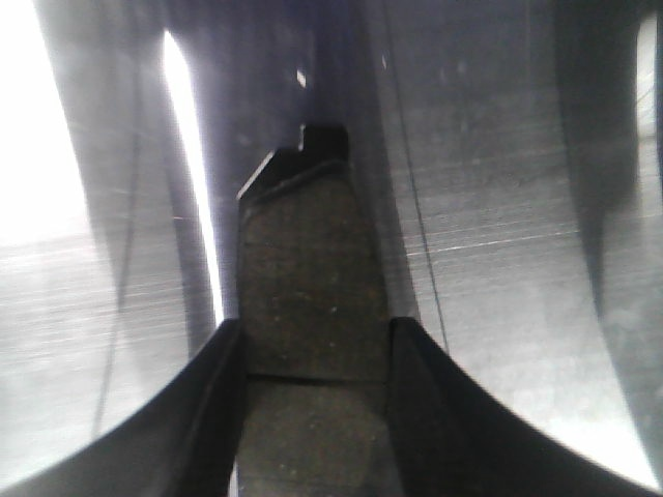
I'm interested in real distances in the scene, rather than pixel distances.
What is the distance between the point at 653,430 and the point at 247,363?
0.714 ft

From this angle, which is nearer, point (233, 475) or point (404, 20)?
point (233, 475)

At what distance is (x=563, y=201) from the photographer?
0.22 m

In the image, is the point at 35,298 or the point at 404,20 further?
the point at 35,298

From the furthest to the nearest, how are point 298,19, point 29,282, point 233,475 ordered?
1. point 29,282
2. point 298,19
3. point 233,475

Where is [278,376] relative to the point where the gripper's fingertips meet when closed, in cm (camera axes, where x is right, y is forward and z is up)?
(-0.9, -0.8, -0.3)

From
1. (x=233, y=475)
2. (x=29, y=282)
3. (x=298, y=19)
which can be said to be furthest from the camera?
(x=29, y=282)

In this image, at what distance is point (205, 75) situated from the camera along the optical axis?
210mm

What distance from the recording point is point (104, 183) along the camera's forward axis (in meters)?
0.22

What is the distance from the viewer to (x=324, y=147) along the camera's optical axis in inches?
8.34

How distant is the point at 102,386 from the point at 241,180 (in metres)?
0.11

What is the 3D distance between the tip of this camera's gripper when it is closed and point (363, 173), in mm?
121

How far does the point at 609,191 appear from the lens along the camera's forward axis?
21.7cm

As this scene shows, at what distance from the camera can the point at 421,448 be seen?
0.09 meters

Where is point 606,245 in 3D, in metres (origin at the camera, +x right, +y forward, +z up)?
(0.122, 0.219, -0.009)

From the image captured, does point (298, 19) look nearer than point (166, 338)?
Yes

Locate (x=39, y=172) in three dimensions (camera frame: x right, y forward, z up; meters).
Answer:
(-0.120, 0.221, 0.023)

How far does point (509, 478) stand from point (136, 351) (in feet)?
0.65

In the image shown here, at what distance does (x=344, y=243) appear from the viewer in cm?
11.2

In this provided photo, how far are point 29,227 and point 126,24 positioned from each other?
98mm

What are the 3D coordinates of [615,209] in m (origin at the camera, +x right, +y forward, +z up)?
(0.126, 0.218, 0.007)

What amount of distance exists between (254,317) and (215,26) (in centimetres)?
14.1

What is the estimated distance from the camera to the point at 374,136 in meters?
0.22

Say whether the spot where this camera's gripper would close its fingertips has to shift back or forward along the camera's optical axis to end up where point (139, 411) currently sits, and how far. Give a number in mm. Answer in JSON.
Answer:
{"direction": "back", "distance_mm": 41}

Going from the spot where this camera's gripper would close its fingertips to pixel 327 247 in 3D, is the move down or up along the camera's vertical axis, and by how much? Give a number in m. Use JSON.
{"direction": "up", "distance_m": 0.025}

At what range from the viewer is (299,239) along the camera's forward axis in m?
0.11

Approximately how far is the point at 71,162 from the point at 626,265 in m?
0.24
